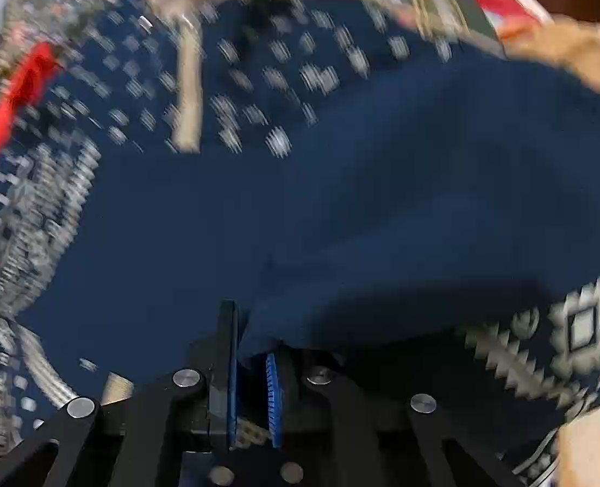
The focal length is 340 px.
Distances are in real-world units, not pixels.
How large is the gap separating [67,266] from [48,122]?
0.445 ft

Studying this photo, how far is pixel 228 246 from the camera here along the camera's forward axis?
0.514ft

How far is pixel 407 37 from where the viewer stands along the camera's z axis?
16.4cm

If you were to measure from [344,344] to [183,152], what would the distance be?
0.486 ft

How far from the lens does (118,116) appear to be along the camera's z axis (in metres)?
0.20

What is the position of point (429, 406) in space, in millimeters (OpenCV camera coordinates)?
(32, 38, 69)

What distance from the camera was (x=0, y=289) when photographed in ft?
0.69

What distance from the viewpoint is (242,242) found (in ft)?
0.51

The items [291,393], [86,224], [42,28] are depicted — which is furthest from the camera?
[42,28]

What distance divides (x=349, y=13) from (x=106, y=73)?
0.621ft

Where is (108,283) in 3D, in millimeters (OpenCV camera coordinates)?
(-108, 24, 168)

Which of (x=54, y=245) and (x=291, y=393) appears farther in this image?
(x=54, y=245)

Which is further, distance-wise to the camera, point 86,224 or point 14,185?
point 14,185

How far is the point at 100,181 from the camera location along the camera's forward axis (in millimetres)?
196

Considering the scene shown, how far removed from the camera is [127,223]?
179 mm

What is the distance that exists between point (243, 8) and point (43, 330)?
0.822 feet

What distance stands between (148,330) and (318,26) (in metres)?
0.20

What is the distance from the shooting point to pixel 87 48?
21.8 centimetres

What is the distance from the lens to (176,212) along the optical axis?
172 millimetres

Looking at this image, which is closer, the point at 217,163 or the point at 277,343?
the point at 277,343

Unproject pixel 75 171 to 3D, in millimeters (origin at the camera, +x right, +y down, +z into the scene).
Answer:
(-164, -53, 203)

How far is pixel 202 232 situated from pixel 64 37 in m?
0.48

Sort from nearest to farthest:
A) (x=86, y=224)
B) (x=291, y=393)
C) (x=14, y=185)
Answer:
1. (x=291, y=393)
2. (x=86, y=224)
3. (x=14, y=185)
